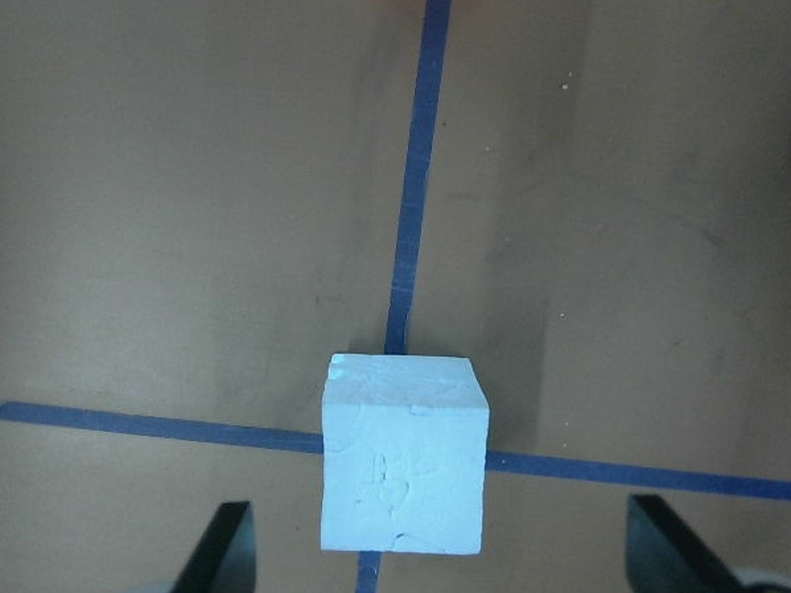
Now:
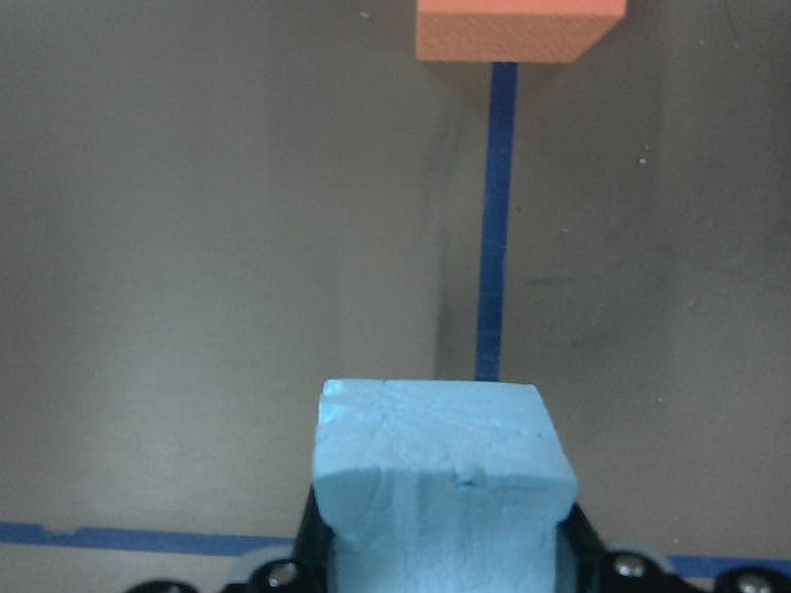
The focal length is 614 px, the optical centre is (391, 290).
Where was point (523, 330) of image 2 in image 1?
[440, 242]
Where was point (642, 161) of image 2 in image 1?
[564, 87]
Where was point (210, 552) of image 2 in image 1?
[132, 432]
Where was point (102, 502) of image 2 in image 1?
[28, 379]
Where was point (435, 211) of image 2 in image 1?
[364, 119]
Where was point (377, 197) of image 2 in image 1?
[309, 100]
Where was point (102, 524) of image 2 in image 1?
[28, 400]
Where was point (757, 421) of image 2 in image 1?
[647, 342]
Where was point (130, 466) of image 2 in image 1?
[56, 346]
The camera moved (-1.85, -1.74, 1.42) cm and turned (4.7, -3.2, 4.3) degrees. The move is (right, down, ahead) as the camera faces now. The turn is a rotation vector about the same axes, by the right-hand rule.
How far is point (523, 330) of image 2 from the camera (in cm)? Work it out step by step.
In image 1: (440, 242)
Lens distortion: small
Without the rotation = (440, 242) rotated by (-4.7, 3.2, -4.3) degrees = (473, 287)
Disparity in x = 473 - 523 = -50 px
Pixels from centre = 473 - 391 = 82 px
Depth = (focal length · move right - pixels from centre · move ahead) / disparity = (614 · (-1.85) - 82 · 1.42) / (-50) = (-1135.9 - 116.44) / (-50) = -1252.34 / (-50) = 25.0 cm
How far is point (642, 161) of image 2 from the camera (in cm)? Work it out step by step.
In image 1: (564, 87)
Lens distortion: small
Without the rotation = (564, 87) rotated by (-4.7, 3.2, -4.3) degrees = (583, 125)
Disparity in x = 583 - 642 = -59 px
Pixels from centre = 583 - 391 = 192 px
Depth = (focal length · move right - pixels from centre · move ahead) / disparity = (614 · (-1.85) - 192 · 1.42) / (-59) = (-1135.9 - 272.64) / (-59) = -1408.54 / (-59) = 23.9 cm
